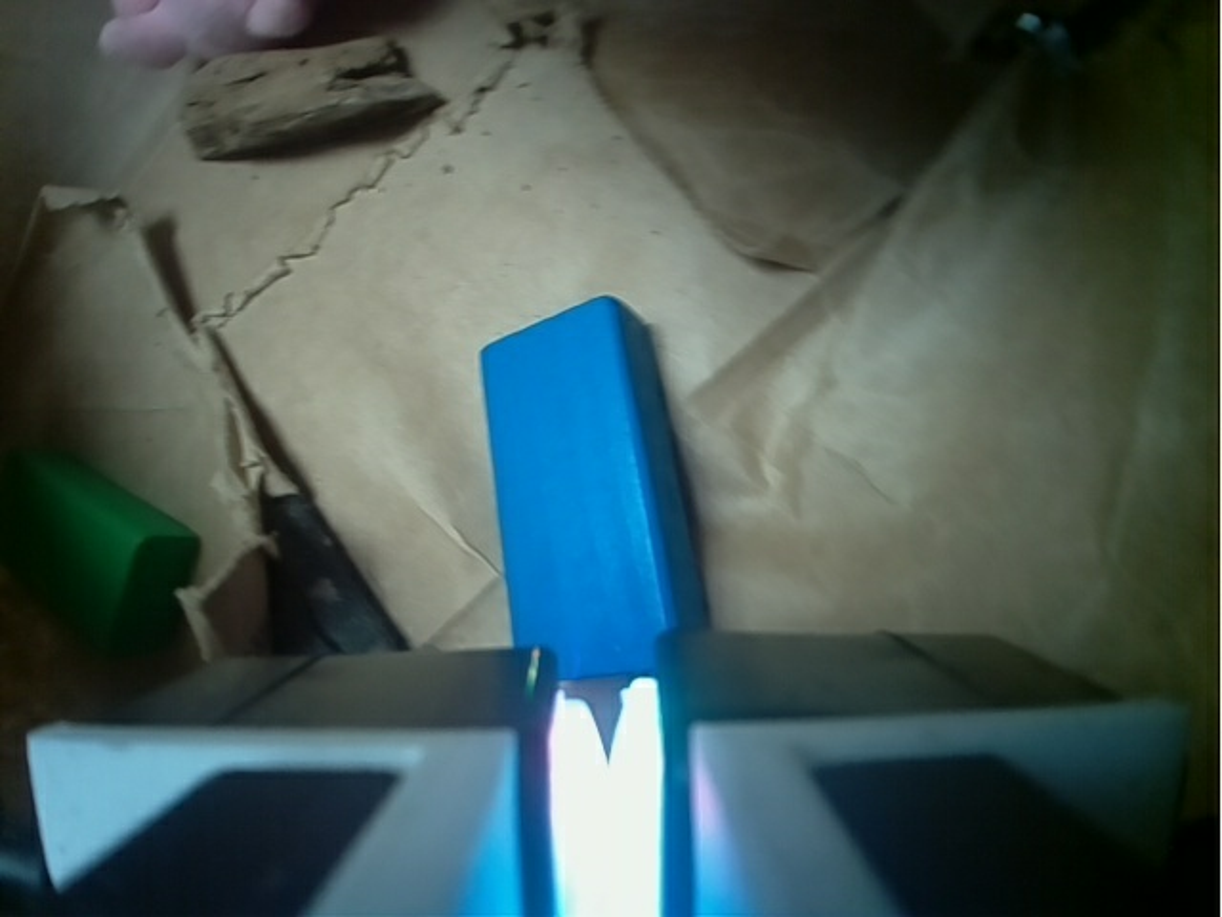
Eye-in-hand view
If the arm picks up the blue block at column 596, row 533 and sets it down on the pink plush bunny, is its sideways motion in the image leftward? yes
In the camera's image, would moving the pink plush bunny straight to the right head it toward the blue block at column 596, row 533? yes
